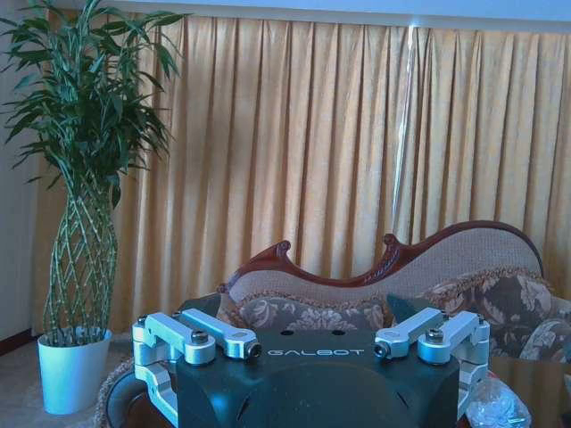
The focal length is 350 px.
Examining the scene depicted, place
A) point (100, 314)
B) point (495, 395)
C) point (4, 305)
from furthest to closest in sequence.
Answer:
point (4, 305)
point (100, 314)
point (495, 395)

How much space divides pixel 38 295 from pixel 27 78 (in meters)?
1.618

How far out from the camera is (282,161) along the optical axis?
95.51 inches

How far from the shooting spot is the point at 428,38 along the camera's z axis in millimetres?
2379

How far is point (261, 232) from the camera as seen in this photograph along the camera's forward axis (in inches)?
95.99

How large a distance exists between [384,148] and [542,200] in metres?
1.136

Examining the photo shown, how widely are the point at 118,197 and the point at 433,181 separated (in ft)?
6.576

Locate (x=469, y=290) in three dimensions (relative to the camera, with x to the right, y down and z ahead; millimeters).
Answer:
(829, 324, 1585)

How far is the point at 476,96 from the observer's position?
2.389 meters

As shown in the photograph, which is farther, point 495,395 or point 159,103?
point 159,103

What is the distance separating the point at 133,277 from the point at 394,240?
179.1cm

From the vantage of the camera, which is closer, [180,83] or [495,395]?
[495,395]

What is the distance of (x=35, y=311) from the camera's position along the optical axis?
8.101 ft

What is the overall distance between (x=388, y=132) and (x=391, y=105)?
181mm

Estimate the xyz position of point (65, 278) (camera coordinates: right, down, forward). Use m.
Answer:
(-1.093, 0.296, 1.722)

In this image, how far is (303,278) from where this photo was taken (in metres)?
1.865

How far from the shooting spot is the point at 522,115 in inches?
93.23

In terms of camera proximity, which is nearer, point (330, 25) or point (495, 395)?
point (495, 395)

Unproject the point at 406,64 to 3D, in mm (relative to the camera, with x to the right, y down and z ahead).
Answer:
(805, -1041, 2357)

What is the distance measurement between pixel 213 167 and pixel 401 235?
1371 millimetres

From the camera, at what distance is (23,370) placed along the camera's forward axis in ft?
6.806

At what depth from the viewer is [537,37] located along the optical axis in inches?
92.84

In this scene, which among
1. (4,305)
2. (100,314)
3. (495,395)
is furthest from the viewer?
(4,305)
